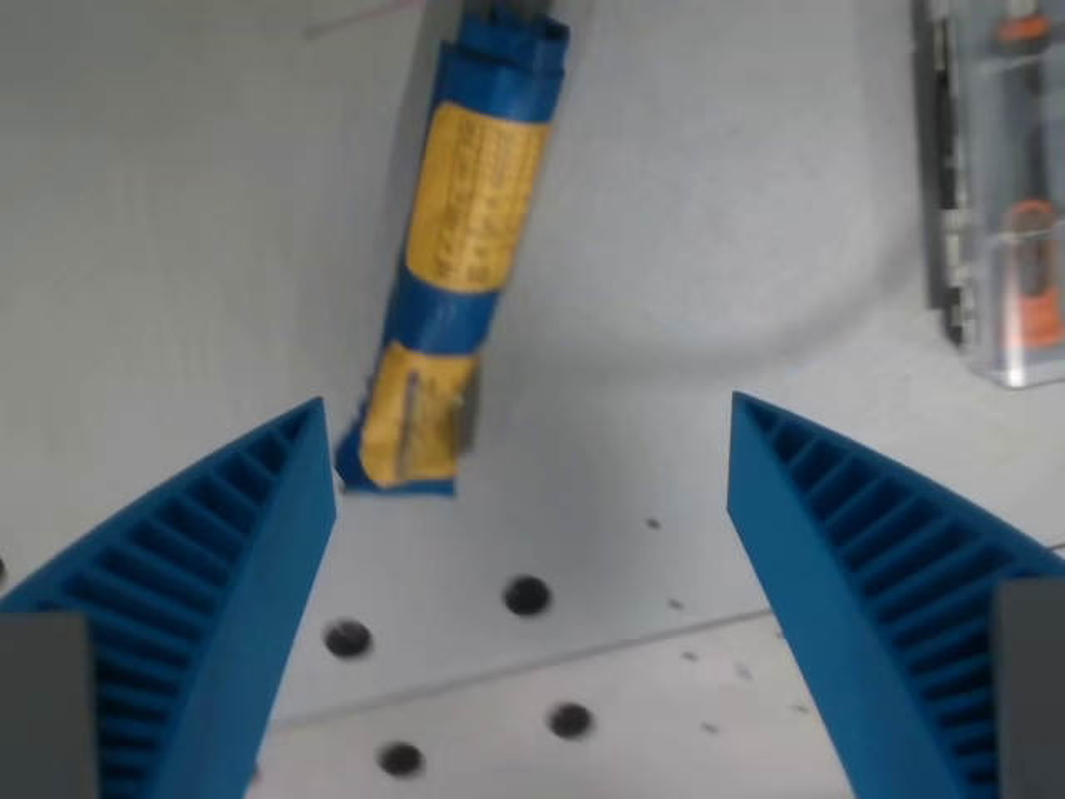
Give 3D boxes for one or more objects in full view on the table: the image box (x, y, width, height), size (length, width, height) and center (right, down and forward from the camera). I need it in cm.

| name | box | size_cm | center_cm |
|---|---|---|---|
| blue and yellow tube | [336, 7, 233, 487] | [14.8, 3.5, 3.8] | [-2.5, -3.9, 30.4] |

